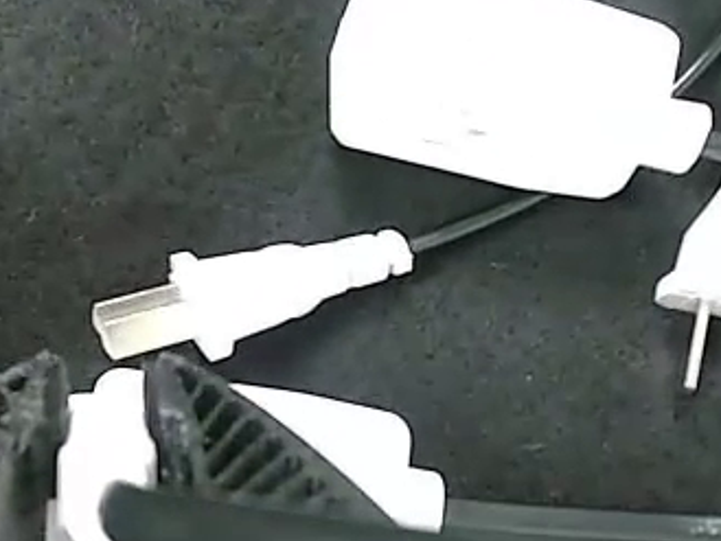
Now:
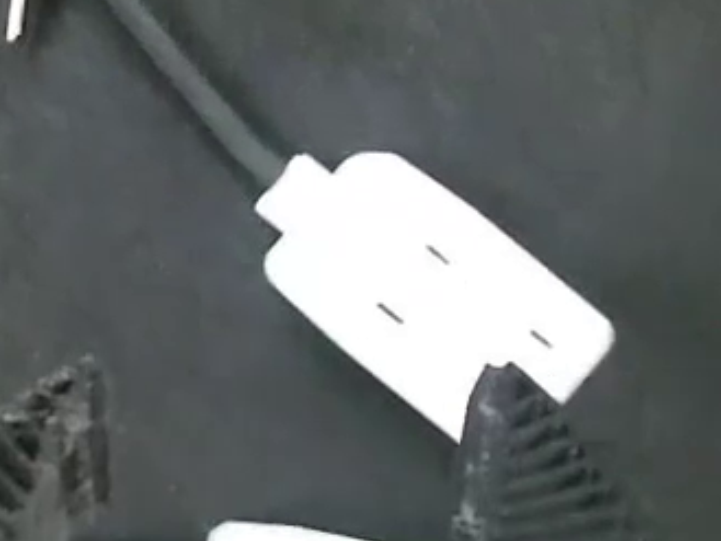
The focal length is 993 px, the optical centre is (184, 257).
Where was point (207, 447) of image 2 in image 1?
out of view
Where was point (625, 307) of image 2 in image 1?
out of view
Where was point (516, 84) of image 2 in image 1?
out of view
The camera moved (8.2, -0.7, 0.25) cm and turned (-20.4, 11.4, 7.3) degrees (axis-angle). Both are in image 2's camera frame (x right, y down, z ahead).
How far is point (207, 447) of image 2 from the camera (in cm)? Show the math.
Same point in image 1: out of view, so can't triangulate
Estimated depth ~ 17.8 cm
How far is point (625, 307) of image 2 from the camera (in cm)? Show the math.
Same point in image 1: out of view, so can't triangulate
Estimated depth ~ 17.6 cm
